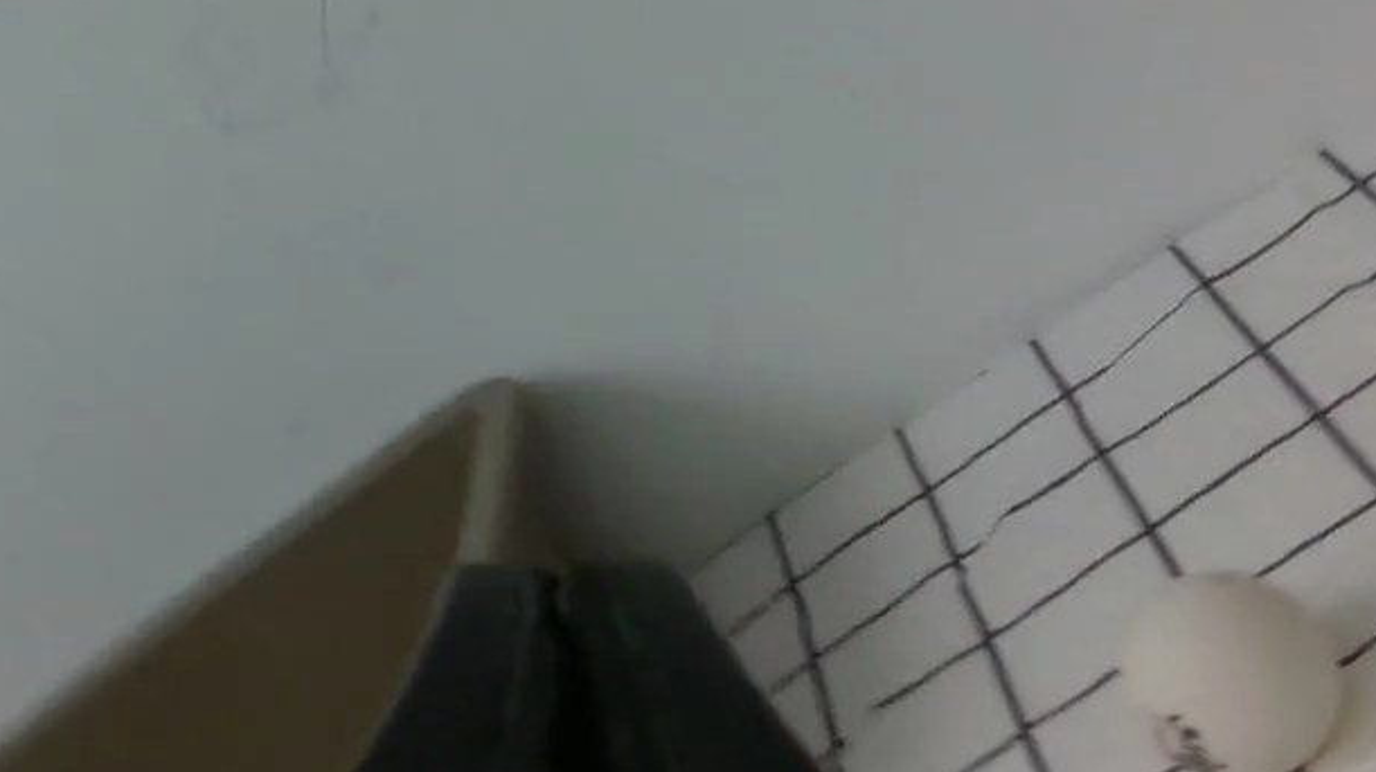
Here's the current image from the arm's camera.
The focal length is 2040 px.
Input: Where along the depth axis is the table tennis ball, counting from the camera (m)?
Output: 0.434 meters.
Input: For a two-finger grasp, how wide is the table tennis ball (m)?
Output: 0.041 meters.
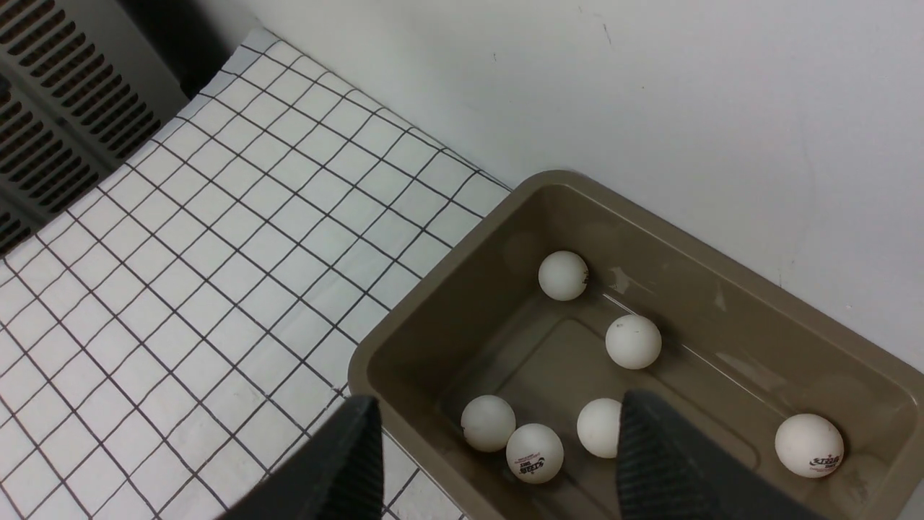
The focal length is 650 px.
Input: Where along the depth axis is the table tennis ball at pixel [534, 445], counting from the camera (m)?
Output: 0.445 meters.
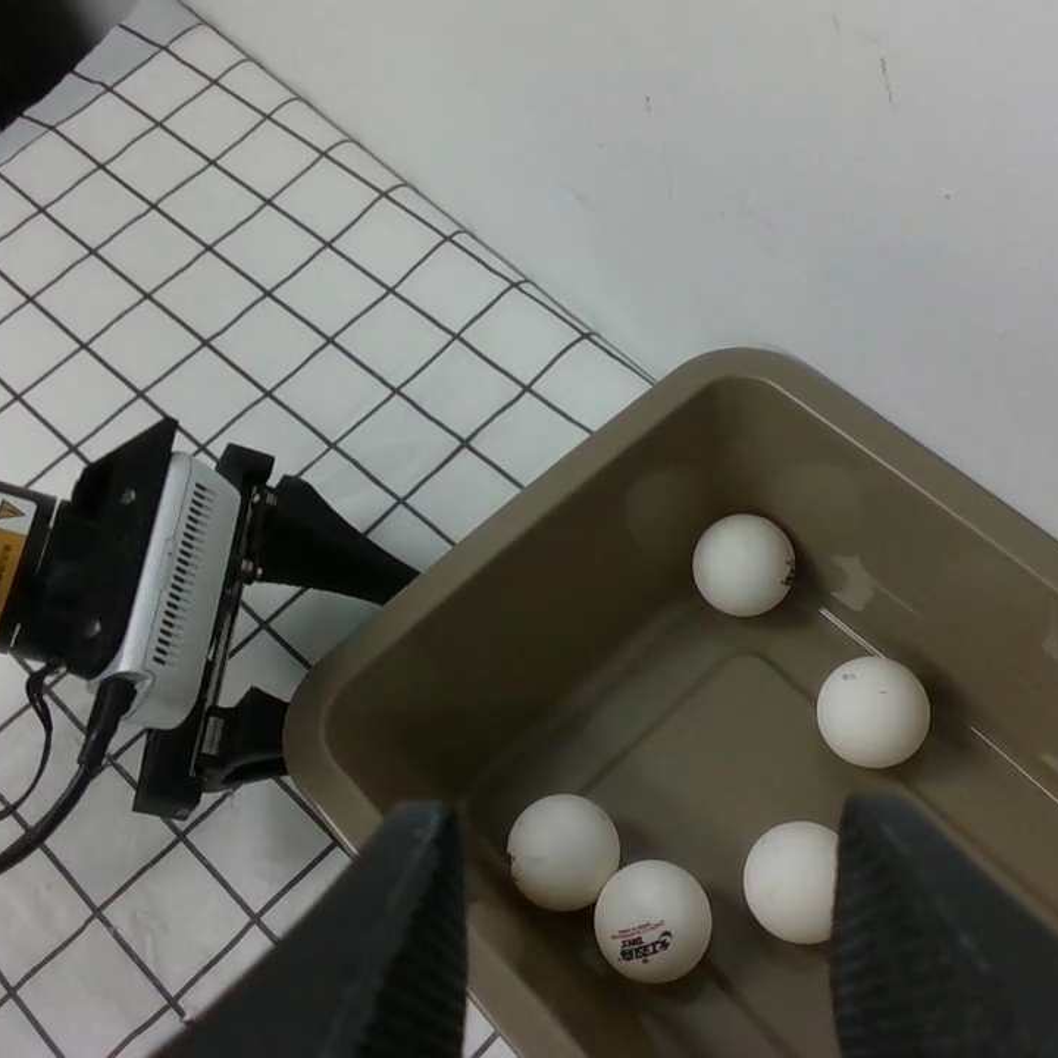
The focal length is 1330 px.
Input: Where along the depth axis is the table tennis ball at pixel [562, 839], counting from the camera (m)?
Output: 0.457 meters.
